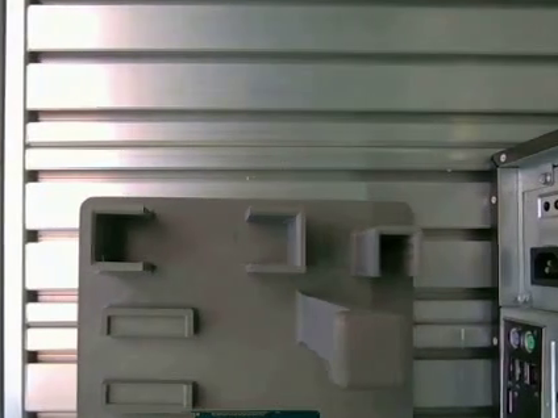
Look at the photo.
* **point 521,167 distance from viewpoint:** 35 centimetres.
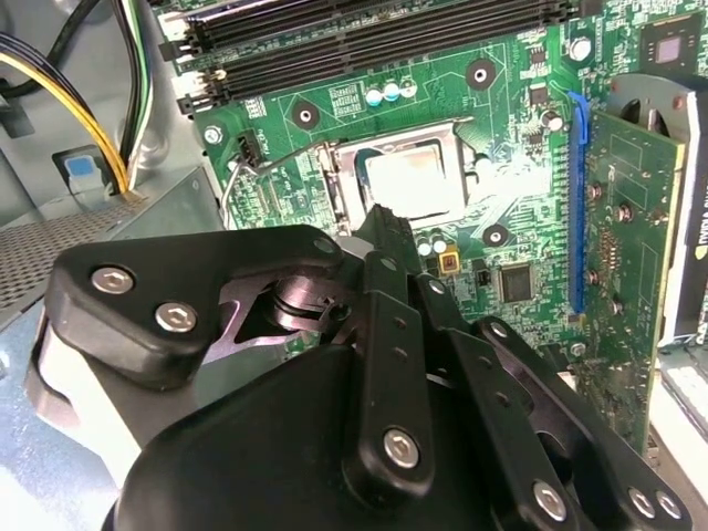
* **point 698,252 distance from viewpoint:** 14 centimetres.
